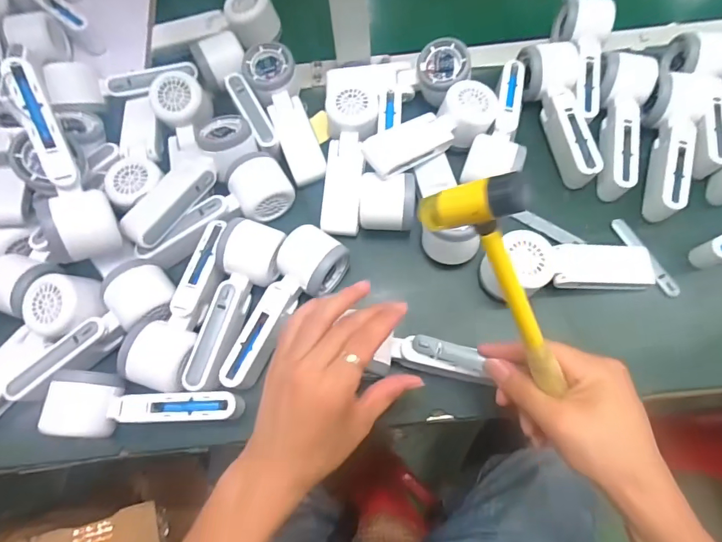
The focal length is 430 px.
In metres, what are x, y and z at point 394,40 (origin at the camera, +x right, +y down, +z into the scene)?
(0.131, -0.891, 1.677)

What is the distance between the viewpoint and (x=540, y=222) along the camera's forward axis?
1.517ft

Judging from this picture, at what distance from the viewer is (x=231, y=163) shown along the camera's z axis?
1.515 feet

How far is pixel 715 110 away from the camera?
461 mm

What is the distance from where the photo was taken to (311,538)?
1.695 ft

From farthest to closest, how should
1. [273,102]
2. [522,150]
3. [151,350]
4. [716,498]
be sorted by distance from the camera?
[716,498]
[273,102]
[522,150]
[151,350]

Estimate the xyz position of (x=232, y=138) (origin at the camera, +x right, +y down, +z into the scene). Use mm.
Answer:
(-136, -140, 457)

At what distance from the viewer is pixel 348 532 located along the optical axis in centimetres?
53.8

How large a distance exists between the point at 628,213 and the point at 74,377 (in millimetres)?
571

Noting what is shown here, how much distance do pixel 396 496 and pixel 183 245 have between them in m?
0.544

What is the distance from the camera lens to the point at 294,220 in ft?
1.620

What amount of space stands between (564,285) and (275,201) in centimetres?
30.2

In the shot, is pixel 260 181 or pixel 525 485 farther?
pixel 525 485

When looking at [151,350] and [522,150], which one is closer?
[151,350]

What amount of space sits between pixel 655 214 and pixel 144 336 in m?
0.520

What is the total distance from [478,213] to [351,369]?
0.453 ft

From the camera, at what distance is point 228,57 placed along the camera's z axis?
49.7 centimetres

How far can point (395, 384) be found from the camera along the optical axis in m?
0.337

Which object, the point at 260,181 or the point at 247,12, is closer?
the point at 260,181

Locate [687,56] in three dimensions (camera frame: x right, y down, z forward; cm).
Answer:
(36.2, -23.8, 48.1)

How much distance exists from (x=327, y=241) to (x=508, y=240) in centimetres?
17.3

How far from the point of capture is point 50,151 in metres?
0.369

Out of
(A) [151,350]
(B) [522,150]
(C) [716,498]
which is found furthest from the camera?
(C) [716,498]
